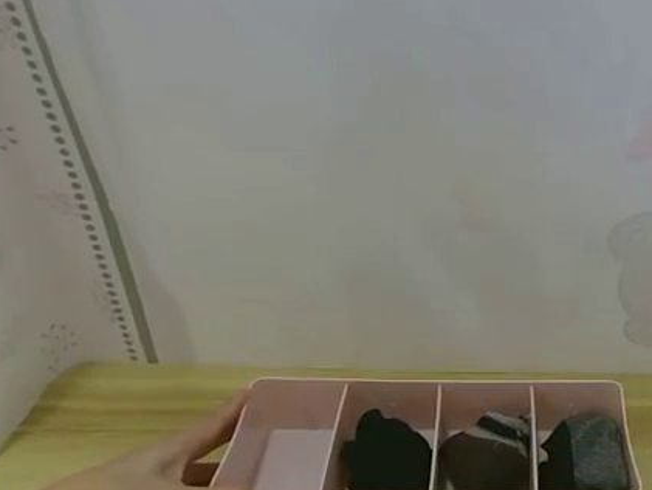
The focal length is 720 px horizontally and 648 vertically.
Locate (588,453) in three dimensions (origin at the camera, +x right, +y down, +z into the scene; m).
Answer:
(0.184, 0.166, 0.482)

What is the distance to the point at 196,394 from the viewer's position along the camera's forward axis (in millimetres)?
655

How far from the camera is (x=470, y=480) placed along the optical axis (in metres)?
0.524

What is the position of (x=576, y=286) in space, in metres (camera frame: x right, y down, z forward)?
(0.197, 0.035, 0.555)

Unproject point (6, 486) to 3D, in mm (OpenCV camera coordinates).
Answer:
(-224, 197, 589)

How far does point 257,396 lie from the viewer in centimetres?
61.1

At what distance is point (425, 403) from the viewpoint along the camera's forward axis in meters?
0.564

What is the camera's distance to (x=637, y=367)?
603mm

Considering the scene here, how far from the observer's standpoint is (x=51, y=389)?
71.5cm

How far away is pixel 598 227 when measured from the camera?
0.515 metres

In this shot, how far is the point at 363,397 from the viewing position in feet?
1.923

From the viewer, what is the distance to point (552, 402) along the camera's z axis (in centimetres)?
55.2
